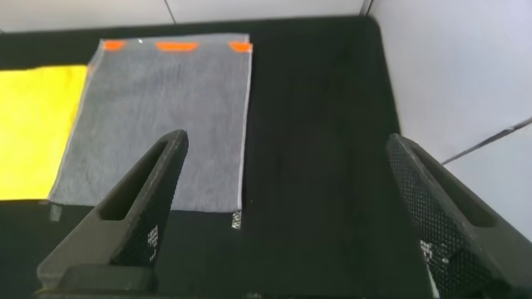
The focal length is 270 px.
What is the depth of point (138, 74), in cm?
53.8
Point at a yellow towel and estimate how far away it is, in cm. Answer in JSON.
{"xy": [41, 90], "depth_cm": 55.6}
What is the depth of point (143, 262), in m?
0.08
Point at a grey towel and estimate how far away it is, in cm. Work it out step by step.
Position in the image: (158, 91)
Endpoints: (78, 115), (244, 124)
Apparent size = √((244 - 78)² + (124 - 115)²) = 166 px
Actual size ≈ 32.1 cm
Depth = focal length × actual size / apparent size = 270 × 32.1 / 166 = 52.2 cm
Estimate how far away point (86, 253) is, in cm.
6.6
